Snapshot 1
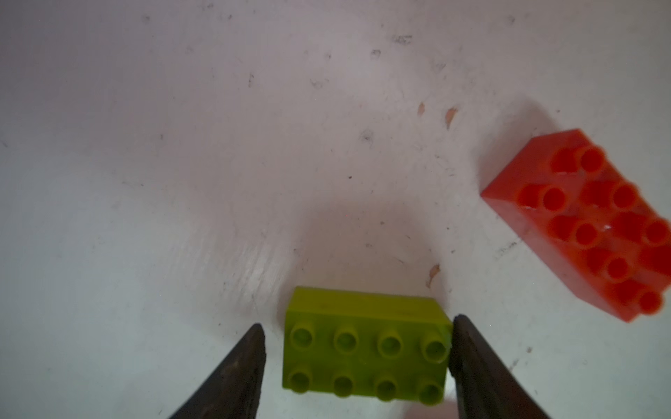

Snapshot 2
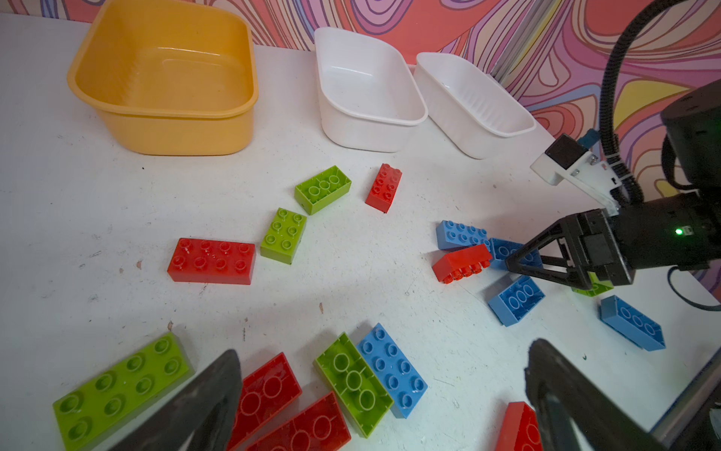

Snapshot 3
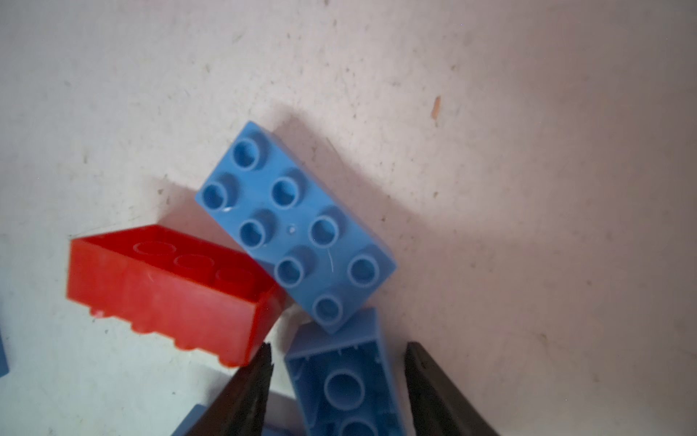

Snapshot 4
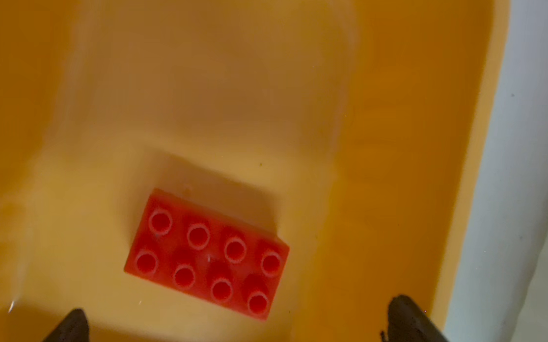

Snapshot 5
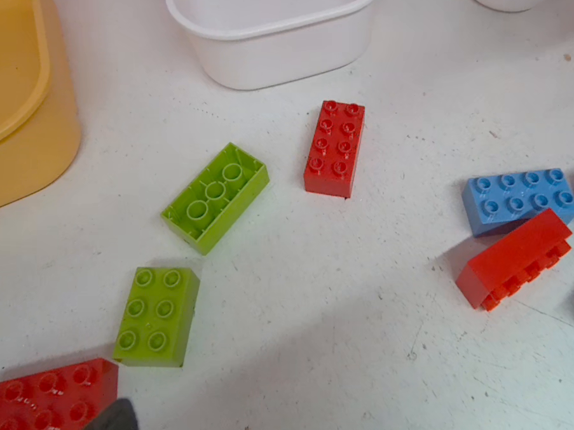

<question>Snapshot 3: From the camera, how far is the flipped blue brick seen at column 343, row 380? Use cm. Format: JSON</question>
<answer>{"value_cm": 8.2}</answer>
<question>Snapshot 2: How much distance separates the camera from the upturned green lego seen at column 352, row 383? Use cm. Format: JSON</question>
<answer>{"value_cm": 20.5}</answer>
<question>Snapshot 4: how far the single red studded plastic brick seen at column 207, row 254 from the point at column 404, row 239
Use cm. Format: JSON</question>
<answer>{"value_cm": 7.4}</answer>
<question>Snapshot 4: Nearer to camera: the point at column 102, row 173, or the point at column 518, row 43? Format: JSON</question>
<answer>{"value": "point at column 102, row 173"}</answer>
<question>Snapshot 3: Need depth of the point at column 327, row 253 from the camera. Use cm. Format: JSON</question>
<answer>{"value_cm": 7.9}</answer>
